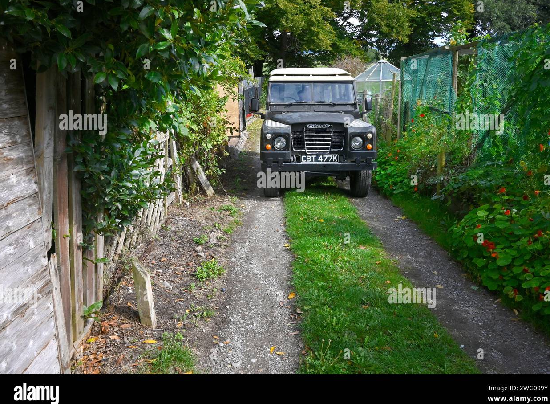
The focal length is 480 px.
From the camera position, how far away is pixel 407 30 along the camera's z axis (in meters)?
28.8

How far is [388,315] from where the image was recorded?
411 centimetres

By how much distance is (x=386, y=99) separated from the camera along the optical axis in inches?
529

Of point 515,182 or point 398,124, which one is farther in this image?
point 398,124

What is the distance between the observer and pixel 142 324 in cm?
392

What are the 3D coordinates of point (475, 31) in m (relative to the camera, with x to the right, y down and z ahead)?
(14.78, -12.56, 34.96)

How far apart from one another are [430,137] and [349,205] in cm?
204

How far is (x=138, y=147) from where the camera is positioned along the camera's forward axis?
3.73 m

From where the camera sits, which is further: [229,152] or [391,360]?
[229,152]

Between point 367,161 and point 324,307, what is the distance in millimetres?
4233

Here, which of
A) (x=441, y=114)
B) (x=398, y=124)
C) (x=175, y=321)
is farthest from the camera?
(x=398, y=124)

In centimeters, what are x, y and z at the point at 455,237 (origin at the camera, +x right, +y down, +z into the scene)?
(204, 40, 533)

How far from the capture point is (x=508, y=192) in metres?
5.39

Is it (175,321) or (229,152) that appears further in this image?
(229,152)

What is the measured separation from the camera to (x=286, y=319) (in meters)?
4.21

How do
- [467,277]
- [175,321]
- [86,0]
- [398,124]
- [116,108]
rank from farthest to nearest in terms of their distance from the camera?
[398,124] > [467,277] > [175,321] > [116,108] > [86,0]

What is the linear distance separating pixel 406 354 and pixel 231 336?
1.40m

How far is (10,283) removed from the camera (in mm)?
2482

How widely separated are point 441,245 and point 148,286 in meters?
3.72

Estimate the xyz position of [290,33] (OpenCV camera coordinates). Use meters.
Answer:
(0.88, -9.37, 26.48)

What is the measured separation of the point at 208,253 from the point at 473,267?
9.67ft

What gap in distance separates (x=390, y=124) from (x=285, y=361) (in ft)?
30.4

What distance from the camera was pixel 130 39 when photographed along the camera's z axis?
9.05 feet
